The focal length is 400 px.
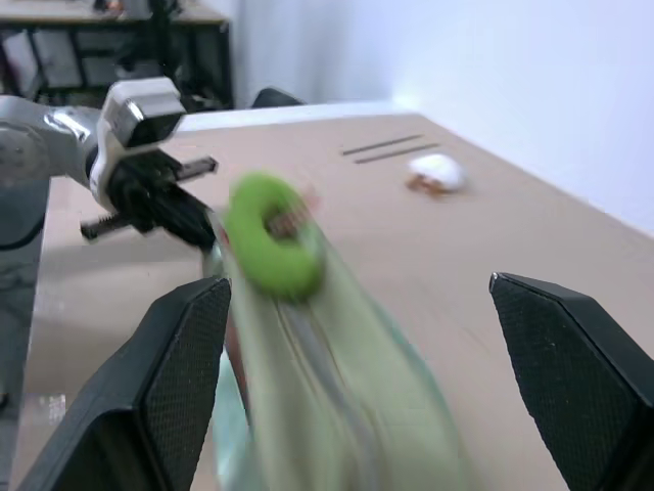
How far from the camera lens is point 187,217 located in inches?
11.44

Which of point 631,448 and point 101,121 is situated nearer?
point 631,448

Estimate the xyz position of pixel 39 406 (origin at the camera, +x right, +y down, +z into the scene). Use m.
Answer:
(-0.207, 0.117, 0.297)

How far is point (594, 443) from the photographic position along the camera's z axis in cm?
6.6

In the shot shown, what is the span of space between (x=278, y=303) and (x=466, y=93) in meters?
0.74

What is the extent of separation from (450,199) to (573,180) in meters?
0.24

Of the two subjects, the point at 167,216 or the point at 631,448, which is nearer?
the point at 631,448

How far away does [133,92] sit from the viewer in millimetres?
270

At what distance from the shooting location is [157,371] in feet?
0.20

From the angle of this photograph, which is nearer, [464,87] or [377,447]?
[377,447]

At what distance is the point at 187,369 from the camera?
72 millimetres

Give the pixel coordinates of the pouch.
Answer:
(341, 409)

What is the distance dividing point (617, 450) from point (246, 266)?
0.18 m

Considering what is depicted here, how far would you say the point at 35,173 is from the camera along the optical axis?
1.093 ft

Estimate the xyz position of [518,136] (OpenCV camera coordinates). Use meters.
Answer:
(0.359, -0.200, 0.729)

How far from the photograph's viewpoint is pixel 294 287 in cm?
22.3

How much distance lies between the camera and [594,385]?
65 millimetres

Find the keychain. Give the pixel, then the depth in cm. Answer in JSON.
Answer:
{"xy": [272, 247], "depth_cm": 22.5}

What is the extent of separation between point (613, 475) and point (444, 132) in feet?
2.83
